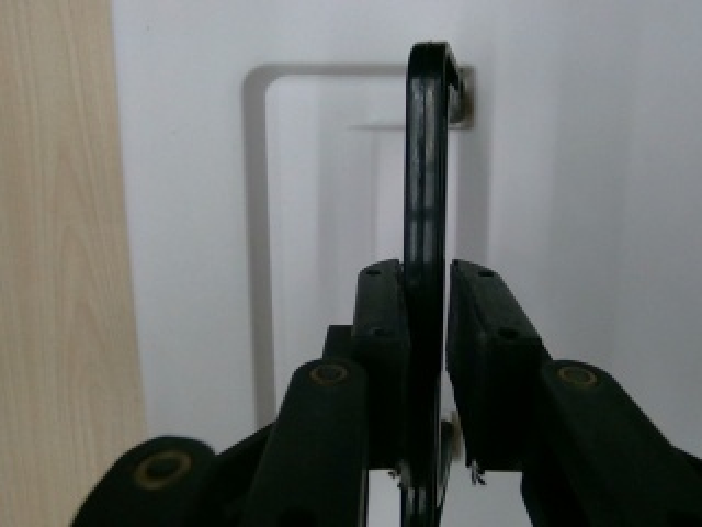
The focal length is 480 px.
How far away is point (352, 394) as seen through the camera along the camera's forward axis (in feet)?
0.21

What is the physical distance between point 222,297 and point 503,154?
0.18m

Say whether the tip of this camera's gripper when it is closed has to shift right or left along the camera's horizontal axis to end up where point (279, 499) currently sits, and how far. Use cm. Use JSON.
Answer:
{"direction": "left", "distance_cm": 2.2}

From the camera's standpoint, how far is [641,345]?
0.926ft

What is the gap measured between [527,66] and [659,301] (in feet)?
0.53

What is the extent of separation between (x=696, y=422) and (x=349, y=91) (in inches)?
11.72

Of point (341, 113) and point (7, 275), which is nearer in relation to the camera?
point (341, 113)

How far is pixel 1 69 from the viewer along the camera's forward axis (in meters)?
0.26

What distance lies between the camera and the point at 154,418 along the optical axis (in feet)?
0.97

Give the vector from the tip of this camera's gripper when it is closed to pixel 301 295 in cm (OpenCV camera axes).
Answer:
(-4.3, 1.2, 16.9)

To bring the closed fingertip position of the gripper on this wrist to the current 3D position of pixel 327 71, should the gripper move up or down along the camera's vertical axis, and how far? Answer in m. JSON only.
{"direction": "up", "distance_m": 0.110}

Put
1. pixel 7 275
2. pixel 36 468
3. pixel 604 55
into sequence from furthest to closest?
pixel 36 468, pixel 7 275, pixel 604 55

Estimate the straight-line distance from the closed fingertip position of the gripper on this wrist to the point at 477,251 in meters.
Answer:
0.17

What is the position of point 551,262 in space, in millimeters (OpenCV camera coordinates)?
(118, -1, 273)

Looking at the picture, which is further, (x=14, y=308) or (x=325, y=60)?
(x=14, y=308)

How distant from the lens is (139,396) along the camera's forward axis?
29.4 cm

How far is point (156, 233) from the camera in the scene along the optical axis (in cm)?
27.6

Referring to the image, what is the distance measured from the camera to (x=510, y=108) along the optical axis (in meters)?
0.26

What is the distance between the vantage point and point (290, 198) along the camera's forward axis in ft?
0.89

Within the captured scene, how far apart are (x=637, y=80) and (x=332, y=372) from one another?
27.3 centimetres

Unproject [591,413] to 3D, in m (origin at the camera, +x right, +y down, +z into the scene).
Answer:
(0.031, 0.019, 0.060)

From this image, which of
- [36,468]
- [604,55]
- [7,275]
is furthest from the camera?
[36,468]

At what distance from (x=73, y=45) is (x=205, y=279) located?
0.468 ft

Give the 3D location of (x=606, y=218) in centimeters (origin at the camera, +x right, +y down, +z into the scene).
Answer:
(14.9, -2.6, 26.9)

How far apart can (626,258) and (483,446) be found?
0.803 ft

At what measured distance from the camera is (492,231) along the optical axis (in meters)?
0.27

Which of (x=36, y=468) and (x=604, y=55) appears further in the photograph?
(x=36, y=468)
